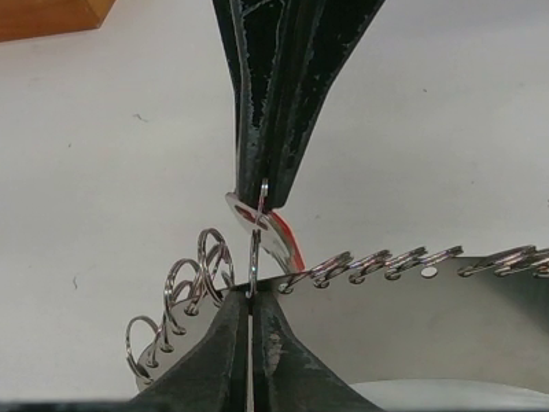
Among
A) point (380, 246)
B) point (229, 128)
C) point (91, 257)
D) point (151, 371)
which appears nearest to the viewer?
point (151, 371)

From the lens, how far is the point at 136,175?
35.9cm

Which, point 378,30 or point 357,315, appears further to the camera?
point 378,30

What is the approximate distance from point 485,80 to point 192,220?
19.4 centimetres

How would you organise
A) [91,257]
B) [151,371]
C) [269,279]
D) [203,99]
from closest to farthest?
[269,279] → [151,371] → [91,257] → [203,99]

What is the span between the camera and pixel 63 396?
27.3 centimetres

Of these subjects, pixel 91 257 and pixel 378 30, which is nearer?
pixel 91 257

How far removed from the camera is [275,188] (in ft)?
0.438

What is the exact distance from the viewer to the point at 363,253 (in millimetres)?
278

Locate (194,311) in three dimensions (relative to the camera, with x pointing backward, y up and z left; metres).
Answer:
(-0.153, -0.030, 0.023)

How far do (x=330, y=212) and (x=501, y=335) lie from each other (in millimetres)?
154

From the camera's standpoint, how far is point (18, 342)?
30.2 centimetres

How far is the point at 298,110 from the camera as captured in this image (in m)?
0.117

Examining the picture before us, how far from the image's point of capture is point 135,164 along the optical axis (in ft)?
1.198

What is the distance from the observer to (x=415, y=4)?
1.263 feet

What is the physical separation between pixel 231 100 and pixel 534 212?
20.8cm

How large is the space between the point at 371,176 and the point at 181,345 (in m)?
0.178

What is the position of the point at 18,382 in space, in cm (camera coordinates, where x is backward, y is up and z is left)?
(-28.6, -9.7, 14.2)

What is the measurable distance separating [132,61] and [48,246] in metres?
0.177

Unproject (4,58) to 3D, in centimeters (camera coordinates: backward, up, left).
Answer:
(-50.0, 13.8, 25.3)

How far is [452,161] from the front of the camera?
0.976ft

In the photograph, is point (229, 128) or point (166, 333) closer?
point (166, 333)

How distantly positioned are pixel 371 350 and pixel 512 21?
11.02 inches
